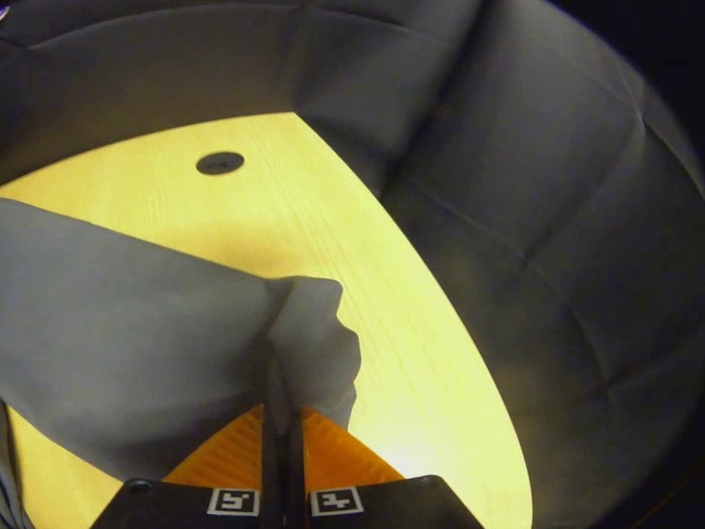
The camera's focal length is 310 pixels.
20 centimetres: is the spot at (473, 310) farther than that from the camera? (yes/no)
Answer: Yes
Depth estimate for the spot at (410, 459), please. Answer in a sentence.
Answer: I'd estimate 14.6 centimetres.
The spot at (505, 324) is how far from the camera? Answer in a sentence.
Answer: I'd estimate 41.2 centimetres.
The spot at (339, 86) — depth? Tell me briefly.
Answer: Somewhere near 38.8 centimetres.
